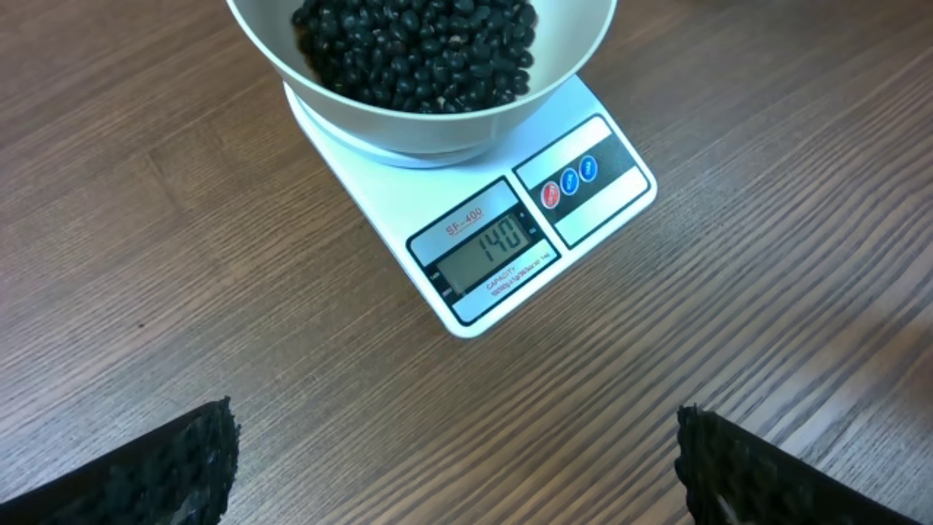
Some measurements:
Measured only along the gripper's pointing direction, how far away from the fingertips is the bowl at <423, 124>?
~11.0 centimetres
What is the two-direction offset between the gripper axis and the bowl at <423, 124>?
1.6 centimetres left, 4.1 centimetres up
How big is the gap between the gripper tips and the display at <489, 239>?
~16.5 centimetres
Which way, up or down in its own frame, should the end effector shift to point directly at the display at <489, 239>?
down
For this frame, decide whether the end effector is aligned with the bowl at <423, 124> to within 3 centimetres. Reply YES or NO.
NO
